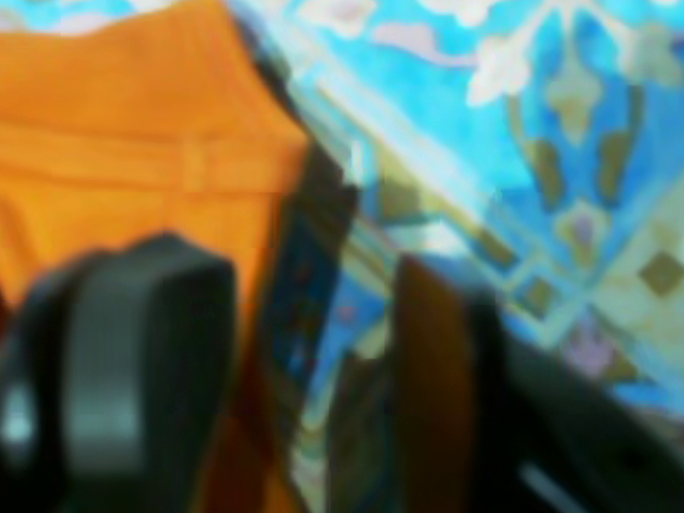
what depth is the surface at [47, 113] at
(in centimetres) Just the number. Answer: 18.9
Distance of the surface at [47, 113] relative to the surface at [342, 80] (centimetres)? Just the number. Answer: 6.2
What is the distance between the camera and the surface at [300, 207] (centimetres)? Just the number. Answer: 20.7
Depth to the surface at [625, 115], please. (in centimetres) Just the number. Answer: 20.9
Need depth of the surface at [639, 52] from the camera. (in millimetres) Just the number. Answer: 210
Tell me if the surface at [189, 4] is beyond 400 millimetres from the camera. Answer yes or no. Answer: no
